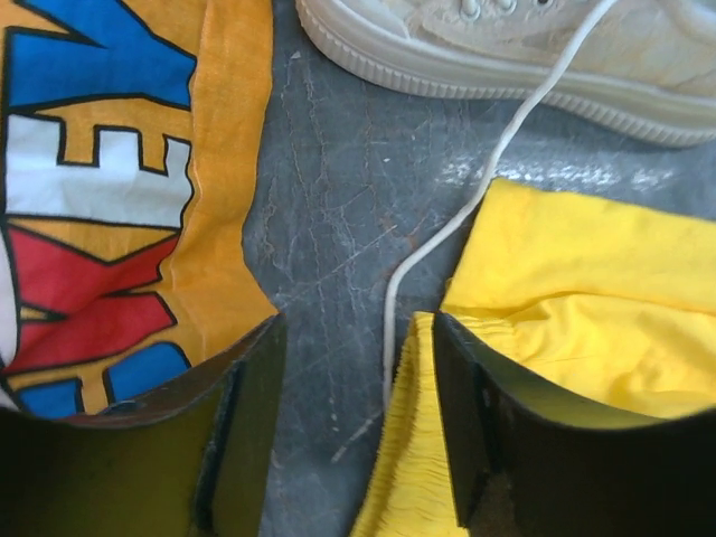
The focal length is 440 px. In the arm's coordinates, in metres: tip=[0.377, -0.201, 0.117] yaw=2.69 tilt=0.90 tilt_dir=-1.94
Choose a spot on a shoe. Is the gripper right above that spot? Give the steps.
Shoe: at (640, 78)
Spot straight below the gripper: (380, 305)
Offset right in the picture: about 0.122 m
Offset up in the picture: about 0.107 m
Picture right, in the arm's axes = (cos(yaw), sin(yaw)) = (cos(2.69), sin(2.69)) = (-0.900, 0.436)
Picture up, in the arm's axes = (-sin(yaw), cos(yaw)) = (-0.436, -0.900)
Move = offset right * picture right + offset up * picture up = 0.122 * (-0.900, 0.436) + 0.107 * (-0.436, -0.900) = (-0.156, -0.043) m
Goal = tip + move = (0.377, -0.201) + (-0.156, -0.043) = (0.221, -0.244) m
Distance to move = sqrt((-0.156)^2 + (-0.043)^2) = 0.162 m
Lined up (within 0.02 m)? 0.162 >= 0.02, so no
